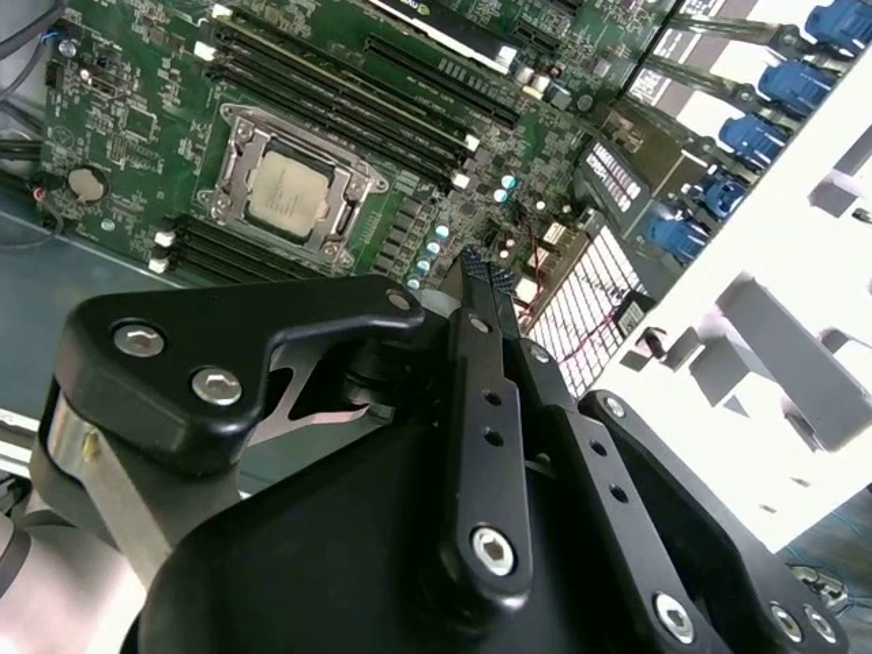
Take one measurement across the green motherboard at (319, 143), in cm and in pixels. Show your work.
True size ≈ 31.3 cm
Opposite edges: (45, 143), (583, 143)
Size in the image = 583 - 45 = 538 px
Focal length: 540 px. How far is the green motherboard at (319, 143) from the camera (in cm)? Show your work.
Distance from the camera = focal length · true size / size in the image = 540 · 31.3 / 538 = 31.4 cm
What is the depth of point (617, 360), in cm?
20.2
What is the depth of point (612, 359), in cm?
20.2
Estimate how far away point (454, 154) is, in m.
0.303
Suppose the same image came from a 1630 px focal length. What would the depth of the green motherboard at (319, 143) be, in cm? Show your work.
Distance from the camera = focal length · true size / size in the image = 1630 · 31.3 / 538 = 94.8 cm
